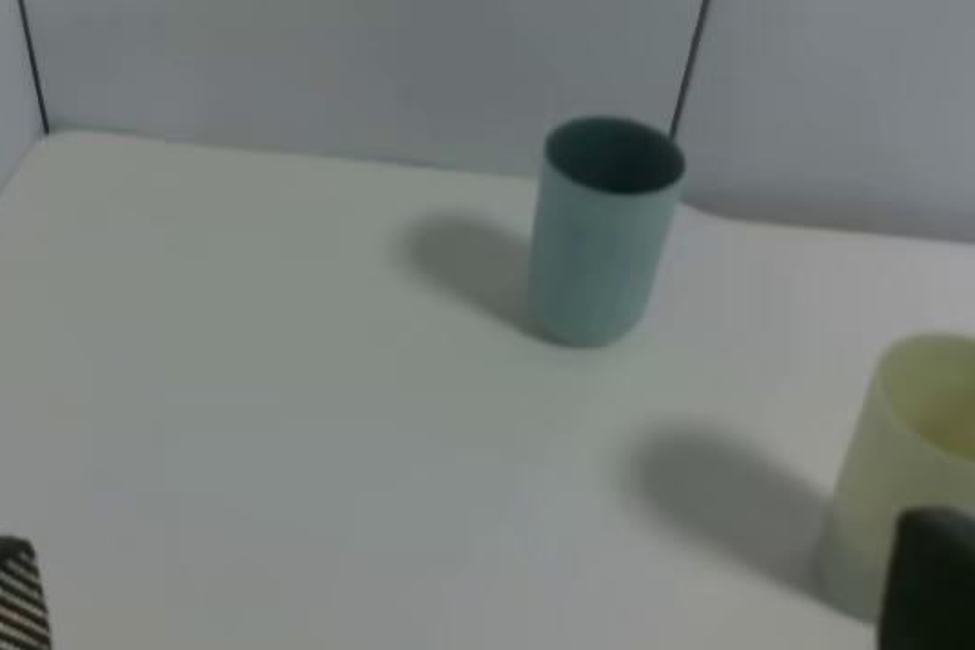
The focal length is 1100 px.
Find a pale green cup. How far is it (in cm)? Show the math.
Location: (935, 423)
Endpoints: (866, 617), (960, 336)
Span in the image = √((960 - 866)² + (617 - 336)²) = 296 px
Actual span ≈ 11.5 cm
Depth = focal length · actual span / span in the image = 1100 · 11.5 / 296 = 42.7 cm
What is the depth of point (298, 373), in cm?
53.9
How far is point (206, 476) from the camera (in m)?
0.48
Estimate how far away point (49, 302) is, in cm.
57.8
